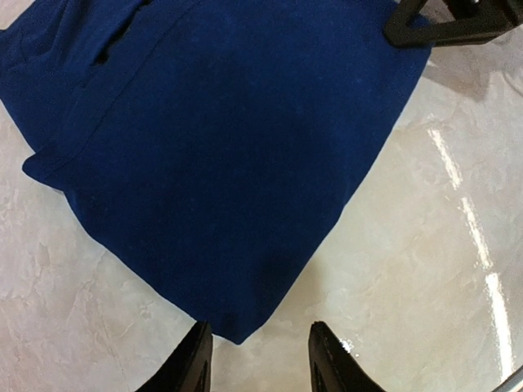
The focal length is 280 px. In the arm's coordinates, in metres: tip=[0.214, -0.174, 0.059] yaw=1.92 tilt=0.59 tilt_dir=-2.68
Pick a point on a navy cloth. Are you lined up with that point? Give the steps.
Navy cloth: at (207, 132)
Spot straight below the gripper: (266, 305)
Offset right in the image ≈ -0.033 m
Offset up in the image ≈ 0.094 m
Image right, in the arm's axes = (cos(yaw), sin(yaw)) = (cos(1.92), sin(1.92)) = (-0.342, 0.940)
Image up, in the arm's axes = (-sin(yaw), cos(yaw)) = (-0.940, -0.342)
Move = offset right * image right + offset up * image up = -0.033 * (-0.342, 0.940) + 0.094 * (-0.940, -0.342) = (-0.077, -0.063) m
Target = tip + move = (0.214, -0.174) + (-0.077, -0.063) = (0.137, -0.237) m
Distance to move = sqrt((-0.077)^2 + (-0.063)^2) = 0.099 m
Lined up (within 0.02 m)? 0.099 >= 0.02, so no
